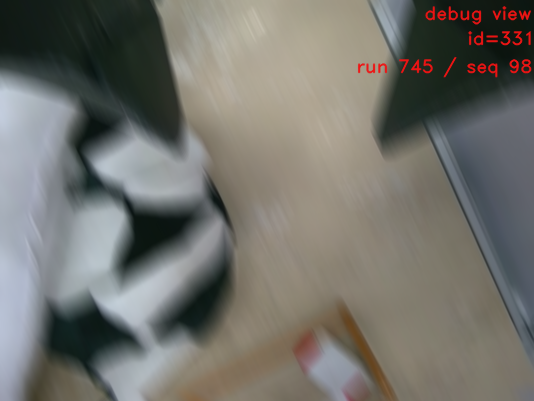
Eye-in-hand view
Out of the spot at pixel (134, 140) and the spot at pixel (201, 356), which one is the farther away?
the spot at pixel (201, 356)
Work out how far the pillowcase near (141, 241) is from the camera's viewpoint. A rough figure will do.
13 in
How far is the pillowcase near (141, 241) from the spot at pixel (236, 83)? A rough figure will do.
8 in
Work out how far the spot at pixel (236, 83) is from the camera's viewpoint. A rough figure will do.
15 in
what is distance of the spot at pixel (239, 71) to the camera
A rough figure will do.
15 in
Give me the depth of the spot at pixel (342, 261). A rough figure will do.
16 in
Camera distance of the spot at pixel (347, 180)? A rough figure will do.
16 in
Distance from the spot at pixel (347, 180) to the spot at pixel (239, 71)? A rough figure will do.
7 in
